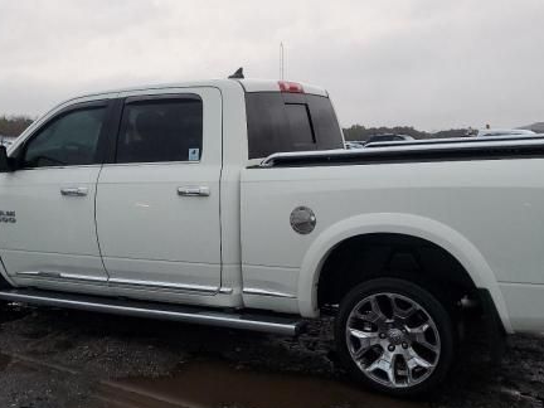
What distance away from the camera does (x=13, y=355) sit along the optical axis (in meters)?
4.77

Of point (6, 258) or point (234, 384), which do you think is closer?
point (234, 384)

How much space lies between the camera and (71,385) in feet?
13.7

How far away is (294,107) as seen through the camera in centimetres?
501

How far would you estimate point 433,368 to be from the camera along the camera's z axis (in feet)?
12.3

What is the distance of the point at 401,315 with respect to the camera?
3881mm

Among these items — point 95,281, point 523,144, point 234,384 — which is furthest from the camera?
point 95,281

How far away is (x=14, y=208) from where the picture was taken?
5252mm

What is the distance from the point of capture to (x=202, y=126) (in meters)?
4.51

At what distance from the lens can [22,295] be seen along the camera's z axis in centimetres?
522

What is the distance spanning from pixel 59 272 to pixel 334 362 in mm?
2424

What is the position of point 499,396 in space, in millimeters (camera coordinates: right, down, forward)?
(1508, 1273, 3972)

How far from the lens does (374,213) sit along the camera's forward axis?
3774 mm

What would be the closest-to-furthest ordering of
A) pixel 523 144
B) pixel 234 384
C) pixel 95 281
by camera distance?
pixel 523 144 < pixel 234 384 < pixel 95 281

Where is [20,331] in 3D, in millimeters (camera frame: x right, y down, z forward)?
(-2243, 1141, 5361)

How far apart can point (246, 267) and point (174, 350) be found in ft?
3.71

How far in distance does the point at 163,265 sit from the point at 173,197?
537mm

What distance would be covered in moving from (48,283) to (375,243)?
2954mm

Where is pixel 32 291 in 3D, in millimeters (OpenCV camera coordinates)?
(-2119, 773, 5325)

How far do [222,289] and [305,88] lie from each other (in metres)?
1.92

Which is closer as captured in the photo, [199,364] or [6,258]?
[199,364]

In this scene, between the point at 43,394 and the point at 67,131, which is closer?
the point at 43,394

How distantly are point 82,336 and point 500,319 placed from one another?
3.46 m
